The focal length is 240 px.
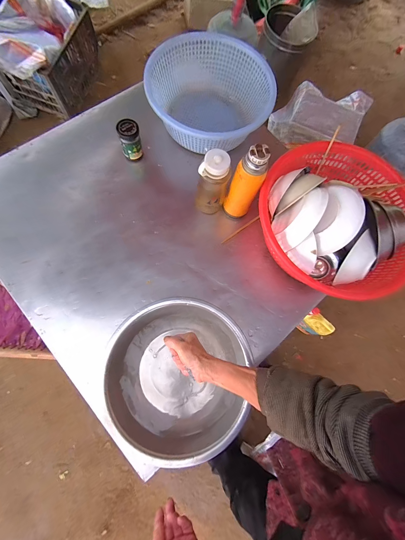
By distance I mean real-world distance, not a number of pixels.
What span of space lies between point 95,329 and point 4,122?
1.506 m

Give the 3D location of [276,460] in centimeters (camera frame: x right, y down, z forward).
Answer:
(15.2, 39.0, 48.3)

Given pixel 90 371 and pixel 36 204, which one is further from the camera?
pixel 36 204

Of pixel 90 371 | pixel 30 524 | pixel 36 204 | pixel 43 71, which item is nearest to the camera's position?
pixel 90 371

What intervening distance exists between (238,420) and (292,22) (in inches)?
75.76

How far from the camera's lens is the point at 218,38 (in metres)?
0.763

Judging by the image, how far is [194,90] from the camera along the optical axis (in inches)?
33.50

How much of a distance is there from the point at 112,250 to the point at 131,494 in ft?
3.320

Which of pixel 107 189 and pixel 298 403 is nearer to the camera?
pixel 298 403

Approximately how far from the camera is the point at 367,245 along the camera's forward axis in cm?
60.8

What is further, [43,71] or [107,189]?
[43,71]

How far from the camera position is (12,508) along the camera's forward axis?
0.932 m

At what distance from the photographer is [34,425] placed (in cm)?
100.4

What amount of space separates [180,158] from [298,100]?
2.684 ft

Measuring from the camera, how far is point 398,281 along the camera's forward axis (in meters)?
0.600

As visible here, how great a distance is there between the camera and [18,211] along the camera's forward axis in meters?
0.721

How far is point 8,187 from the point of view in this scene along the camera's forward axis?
739mm

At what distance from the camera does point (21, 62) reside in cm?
108.5

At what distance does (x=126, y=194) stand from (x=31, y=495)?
1.251 meters

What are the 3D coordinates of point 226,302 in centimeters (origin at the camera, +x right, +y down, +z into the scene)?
(7.0, 9.7, 69.5)

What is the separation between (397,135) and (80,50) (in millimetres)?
1709

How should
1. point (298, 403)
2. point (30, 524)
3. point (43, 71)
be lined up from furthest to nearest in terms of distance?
point (43, 71)
point (30, 524)
point (298, 403)

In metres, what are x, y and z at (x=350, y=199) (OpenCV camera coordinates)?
(0.357, -0.168, 0.566)
